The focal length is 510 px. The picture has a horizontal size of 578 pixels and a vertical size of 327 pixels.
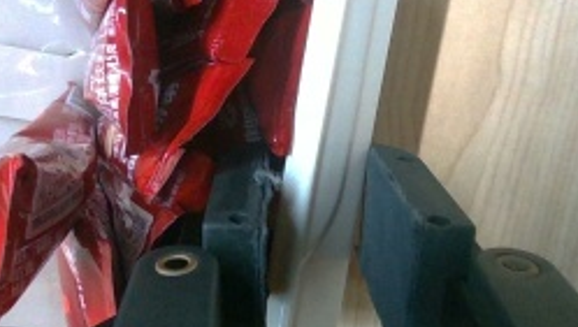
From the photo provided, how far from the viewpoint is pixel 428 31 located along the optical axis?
5.45 inches

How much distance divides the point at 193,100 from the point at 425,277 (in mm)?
51

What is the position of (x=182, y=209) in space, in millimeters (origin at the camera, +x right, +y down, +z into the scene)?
(-21, 9, 98)

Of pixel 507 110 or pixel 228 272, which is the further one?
pixel 507 110

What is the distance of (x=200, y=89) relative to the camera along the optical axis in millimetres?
94

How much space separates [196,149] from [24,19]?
0.117 m

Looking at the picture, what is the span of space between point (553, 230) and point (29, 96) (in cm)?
17.0

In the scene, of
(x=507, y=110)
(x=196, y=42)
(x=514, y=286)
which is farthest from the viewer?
(x=507, y=110)

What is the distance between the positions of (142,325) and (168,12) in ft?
0.199

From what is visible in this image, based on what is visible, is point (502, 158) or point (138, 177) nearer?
point (138, 177)

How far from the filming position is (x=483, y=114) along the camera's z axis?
12.6 cm

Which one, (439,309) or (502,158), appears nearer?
(439,309)

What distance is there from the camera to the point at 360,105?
0.093 metres

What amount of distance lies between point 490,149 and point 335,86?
5.5 cm

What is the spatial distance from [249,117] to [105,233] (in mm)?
39

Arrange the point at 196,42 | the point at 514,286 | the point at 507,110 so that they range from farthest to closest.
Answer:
1. the point at 507,110
2. the point at 196,42
3. the point at 514,286

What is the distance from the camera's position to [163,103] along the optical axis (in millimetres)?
97

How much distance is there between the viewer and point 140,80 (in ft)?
0.301

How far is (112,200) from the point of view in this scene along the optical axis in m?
0.104

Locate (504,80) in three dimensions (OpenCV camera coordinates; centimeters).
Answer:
(5.1, -2.0, 12.3)

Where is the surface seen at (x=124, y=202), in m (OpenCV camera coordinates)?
(-0.034, 0.008, 0.101)

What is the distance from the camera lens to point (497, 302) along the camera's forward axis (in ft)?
0.214

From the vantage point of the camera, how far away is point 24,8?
0.579 ft
